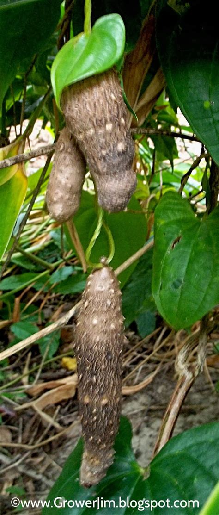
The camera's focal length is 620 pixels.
How big is the heart-shaped green leaf @ x=89, y=53 along its longest side? Round it.
=> Roughly 2 inches.
Tell me how wide the tuber with bumpy surface @ x=100, y=370 is. Round it.
=> Probably around 1 inch.
What's the physical length of the tuber with bumpy surface @ x=100, y=370? Round it.
=> 5 inches end to end.
The thin twig @ x=164, y=133 to the tuber with bumpy surface @ x=100, y=370, how far? Round it.
=> Straight line: 8 inches.
